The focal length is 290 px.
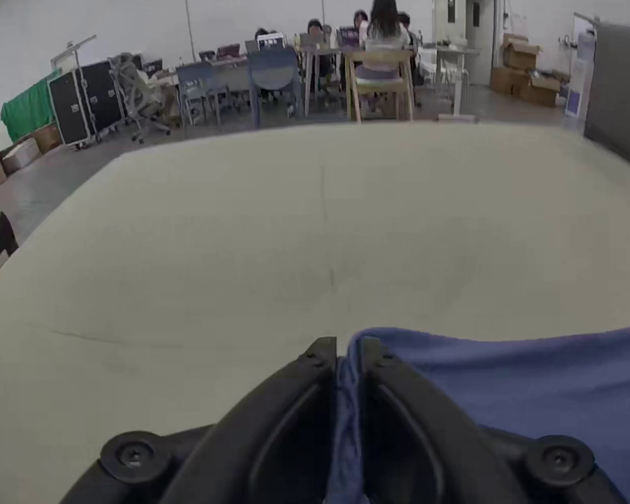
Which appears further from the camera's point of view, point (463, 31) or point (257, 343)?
point (463, 31)

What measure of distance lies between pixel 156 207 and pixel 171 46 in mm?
5845

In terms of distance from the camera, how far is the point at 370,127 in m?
0.929

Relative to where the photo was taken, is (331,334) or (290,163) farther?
(290,163)

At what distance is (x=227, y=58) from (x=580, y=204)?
3672 millimetres

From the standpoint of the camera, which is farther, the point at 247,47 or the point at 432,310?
the point at 247,47

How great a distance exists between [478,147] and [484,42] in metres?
6.024

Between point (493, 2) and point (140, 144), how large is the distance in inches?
265.77

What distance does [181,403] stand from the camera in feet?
0.912

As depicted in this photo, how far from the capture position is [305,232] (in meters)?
0.493

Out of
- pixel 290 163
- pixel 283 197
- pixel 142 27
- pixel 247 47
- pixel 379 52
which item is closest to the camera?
pixel 283 197

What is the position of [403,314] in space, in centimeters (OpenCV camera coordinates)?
(10.6, 7.8, 34.2)

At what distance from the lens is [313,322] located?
350mm

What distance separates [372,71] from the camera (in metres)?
2.181

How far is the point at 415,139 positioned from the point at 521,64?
554.1cm

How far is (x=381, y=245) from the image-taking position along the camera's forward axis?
1.459ft

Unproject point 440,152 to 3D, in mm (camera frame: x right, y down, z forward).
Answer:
(342, -270, 711)

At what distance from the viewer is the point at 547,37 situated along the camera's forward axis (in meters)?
3.626

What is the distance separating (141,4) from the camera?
3641mm

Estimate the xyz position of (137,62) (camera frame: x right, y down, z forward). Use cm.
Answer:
(-368.9, -358.5, 429.8)

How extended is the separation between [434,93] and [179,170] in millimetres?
4330

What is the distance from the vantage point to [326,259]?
0.436 metres

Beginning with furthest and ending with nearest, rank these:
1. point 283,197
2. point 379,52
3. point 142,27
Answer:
point 142,27, point 379,52, point 283,197
